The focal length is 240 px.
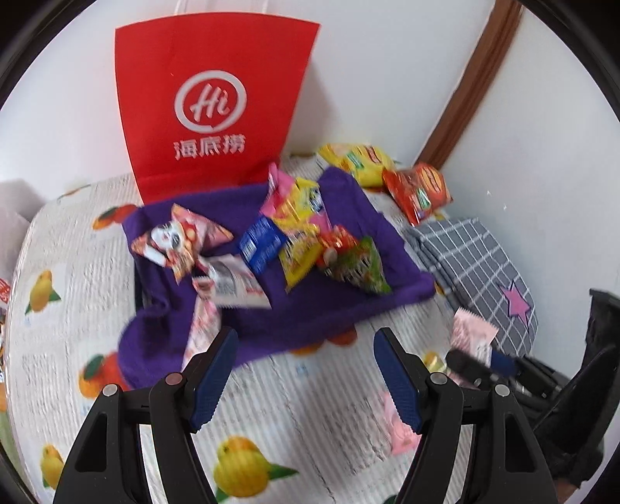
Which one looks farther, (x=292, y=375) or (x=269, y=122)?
(x=269, y=122)

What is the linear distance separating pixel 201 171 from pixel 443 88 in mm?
595

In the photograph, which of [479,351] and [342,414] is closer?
[479,351]

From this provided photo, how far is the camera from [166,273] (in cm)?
23.7

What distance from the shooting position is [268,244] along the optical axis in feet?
0.840

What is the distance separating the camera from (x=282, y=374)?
0.218 metres

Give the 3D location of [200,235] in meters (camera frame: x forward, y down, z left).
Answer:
(0.229, -0.036, 0.111)

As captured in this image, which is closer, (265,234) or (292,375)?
(292,375)

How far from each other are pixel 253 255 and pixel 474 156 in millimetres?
622

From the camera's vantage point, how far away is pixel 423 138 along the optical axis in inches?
21.38

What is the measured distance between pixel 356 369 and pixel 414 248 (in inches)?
9.02

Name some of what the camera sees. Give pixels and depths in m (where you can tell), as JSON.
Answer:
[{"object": "purple towel", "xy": [333, 310]}, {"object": "blue packet", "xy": [262, 244], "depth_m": 0.258}]

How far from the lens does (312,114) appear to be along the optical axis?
0.396 meters

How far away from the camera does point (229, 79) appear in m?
0.191

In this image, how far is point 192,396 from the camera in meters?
0.064

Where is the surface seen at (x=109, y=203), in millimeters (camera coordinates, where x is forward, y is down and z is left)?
(280, -109, 325)

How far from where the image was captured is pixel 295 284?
0.275 metres

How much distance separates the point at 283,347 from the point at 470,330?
0.563ft
